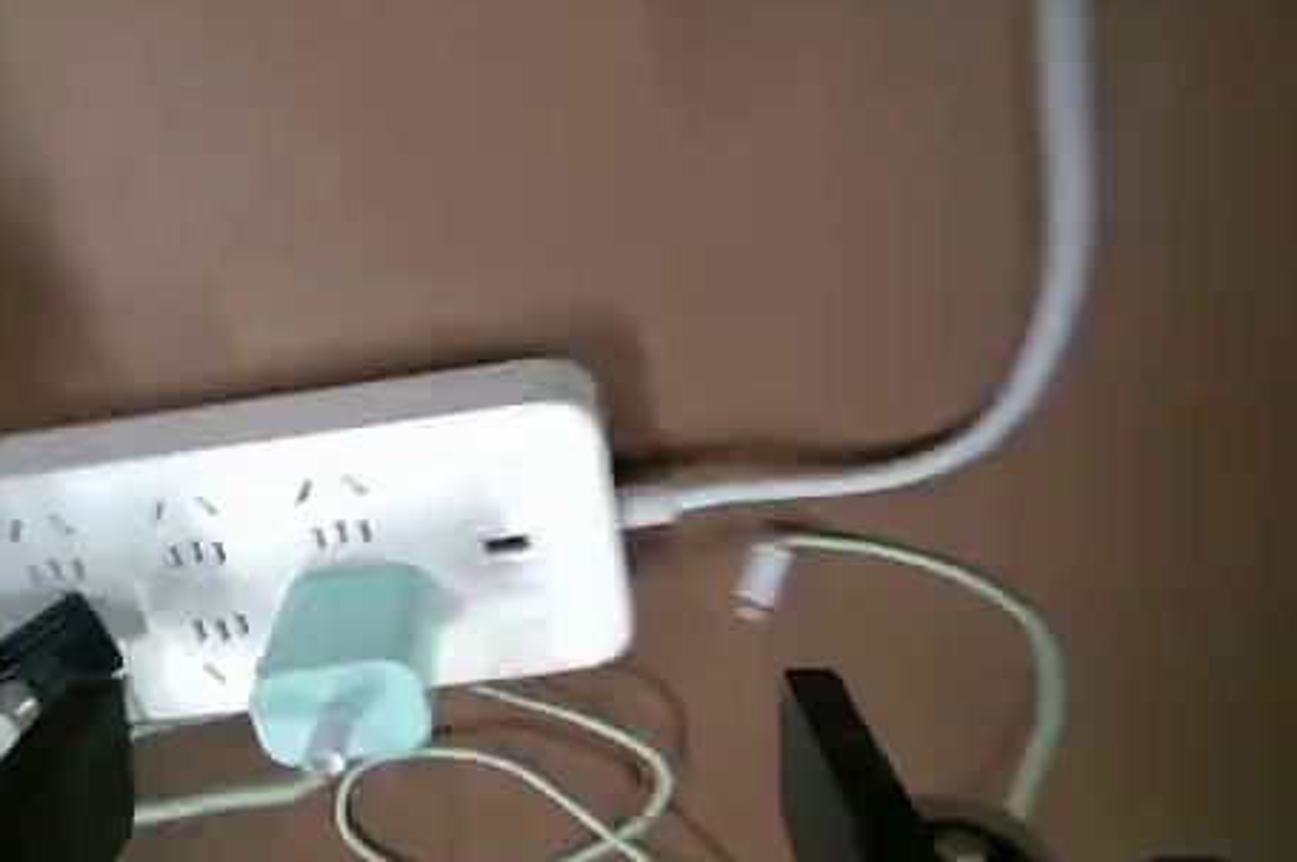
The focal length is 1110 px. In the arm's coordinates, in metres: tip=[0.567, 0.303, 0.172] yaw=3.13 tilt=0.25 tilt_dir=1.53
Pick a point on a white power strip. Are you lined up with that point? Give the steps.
White power strip: at (184, 518)
Spot straight below the gripper: (500, 292)
Gap right in the image ≈ -0.085 m
Gap up in the image ≈ -0.055 m
Image right, in the arm's axes = (cos(yaw), sin(yaw)) = (cos(3.13), sin(3.13)) = (-1.000, 0.012)
Image up, in the arm's axes = (-sin(yaw), cos(yaw)) = (-0.012, -1.000)
Move = gap right × image right + gap up × image up = -0.085 × (-1.000, 0.012) + (-0.055) × (-0.012, -1.000) = (0.086, 0.054) m
New position = tip + move = (0.567, 0.303) + (0.086, 0.054) = (0.653, 0.357) m
Length of the move = √(0.086² + 0.054²) = 0.102 m
Lined up (within 0.02 m)? 0.102 ≥ 0.02, so no
